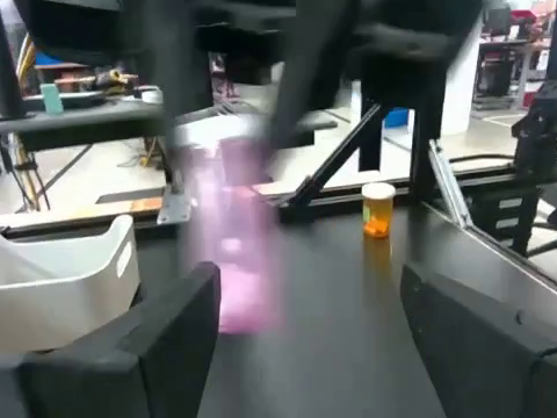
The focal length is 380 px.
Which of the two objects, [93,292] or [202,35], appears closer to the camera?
[202,35]

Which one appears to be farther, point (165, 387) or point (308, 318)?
point (308, 318)

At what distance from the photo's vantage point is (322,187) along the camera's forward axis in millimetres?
601

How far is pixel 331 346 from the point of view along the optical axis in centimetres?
34.4

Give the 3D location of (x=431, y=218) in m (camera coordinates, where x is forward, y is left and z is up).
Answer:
(0.570, -0.233, -0.015)

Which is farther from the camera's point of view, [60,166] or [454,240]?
[60,166]

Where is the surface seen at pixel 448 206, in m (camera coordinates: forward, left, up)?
(0.565, -0.257, 0.004)

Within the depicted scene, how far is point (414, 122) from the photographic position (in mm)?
598

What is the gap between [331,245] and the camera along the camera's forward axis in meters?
0.51

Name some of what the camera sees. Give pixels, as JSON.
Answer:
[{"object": "pink bottle", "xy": [233, 237]}]

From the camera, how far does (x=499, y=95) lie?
453.8 centimetres

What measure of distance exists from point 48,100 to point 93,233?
1.480ft

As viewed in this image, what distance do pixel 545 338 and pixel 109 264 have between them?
1.167ft

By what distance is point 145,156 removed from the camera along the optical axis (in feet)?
12.63

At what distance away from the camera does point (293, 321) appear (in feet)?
1.24

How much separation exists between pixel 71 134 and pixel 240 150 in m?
0.81

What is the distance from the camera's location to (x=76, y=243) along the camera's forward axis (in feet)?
1.47

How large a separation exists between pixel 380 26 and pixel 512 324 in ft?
0.39
